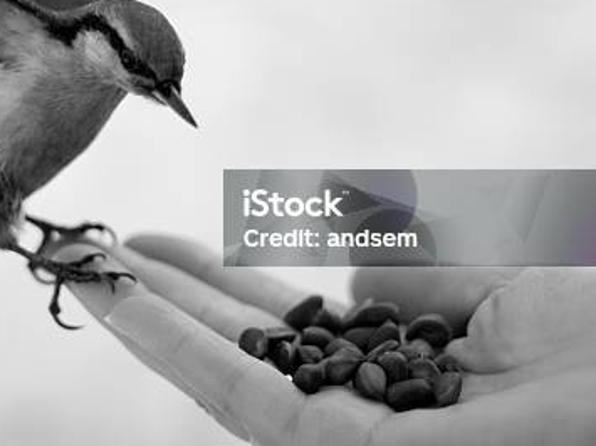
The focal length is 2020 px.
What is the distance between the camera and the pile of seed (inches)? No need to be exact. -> ~25 inches.
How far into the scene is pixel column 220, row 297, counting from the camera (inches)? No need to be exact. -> ~27 inches.
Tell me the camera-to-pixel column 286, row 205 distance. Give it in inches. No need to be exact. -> ~26 inches.
